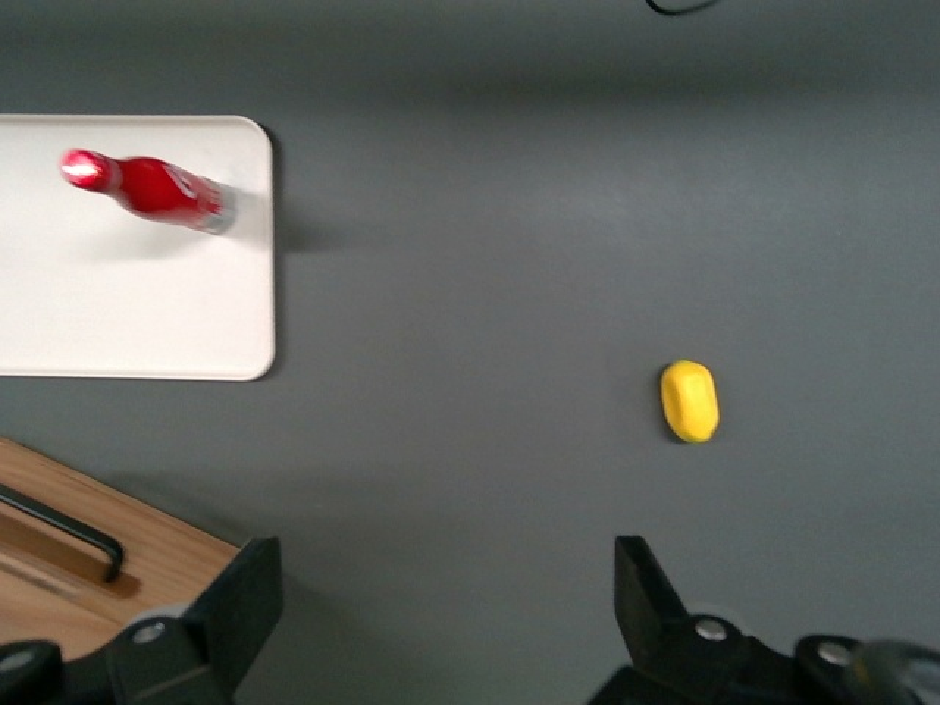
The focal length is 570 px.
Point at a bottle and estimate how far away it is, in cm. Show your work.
Position in the image: (154, 190)
Edges: (136, 215), (159, 159)
Size in pixels = sqrt((159 - 136)^2 + (215 - 159)^2) = 61 px
True size: about 4.9 cm
Distance from the camera = focal length * true size / size in pixels = 570 * 4.9 / 61 = 45.8 cm
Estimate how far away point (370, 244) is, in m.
0.580
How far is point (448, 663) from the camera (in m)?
0.622
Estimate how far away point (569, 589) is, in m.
0.611
